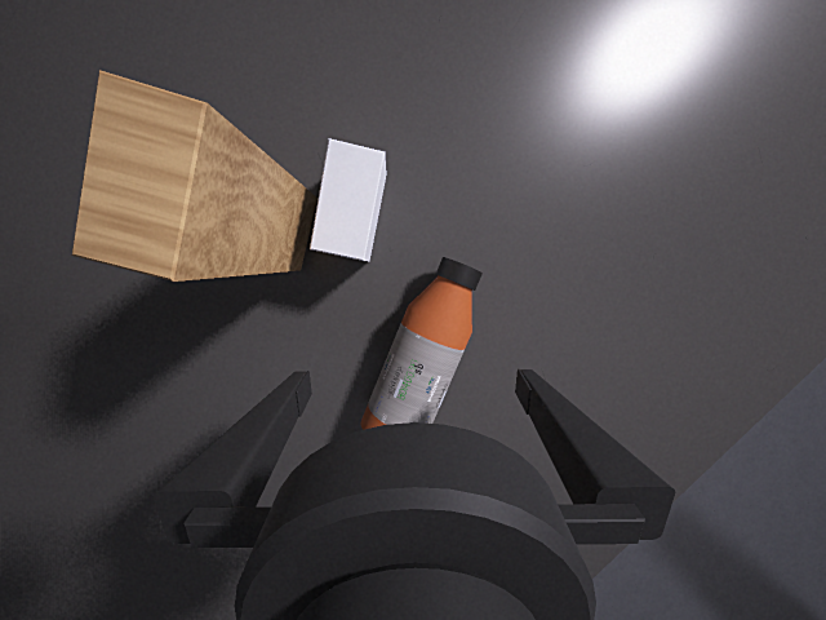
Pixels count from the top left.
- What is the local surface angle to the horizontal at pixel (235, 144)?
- 90°
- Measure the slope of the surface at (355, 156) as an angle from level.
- 0°
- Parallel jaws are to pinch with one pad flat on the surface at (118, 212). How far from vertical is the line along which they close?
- 0°
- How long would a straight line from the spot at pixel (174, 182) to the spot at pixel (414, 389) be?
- 167mm
